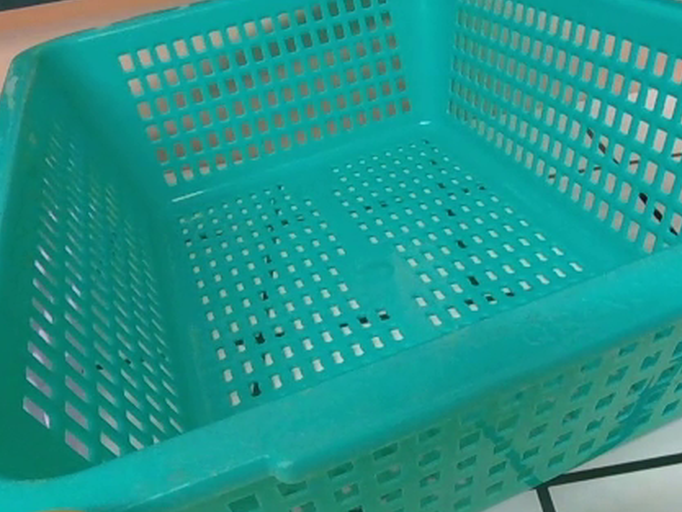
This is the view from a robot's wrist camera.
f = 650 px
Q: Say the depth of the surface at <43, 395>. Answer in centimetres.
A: 15.4
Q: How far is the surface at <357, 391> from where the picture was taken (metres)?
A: 0.109
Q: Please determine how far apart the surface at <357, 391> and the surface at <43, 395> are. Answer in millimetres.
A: 85
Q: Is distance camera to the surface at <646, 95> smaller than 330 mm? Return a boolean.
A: true
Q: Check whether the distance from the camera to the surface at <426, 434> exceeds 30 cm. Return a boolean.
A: false
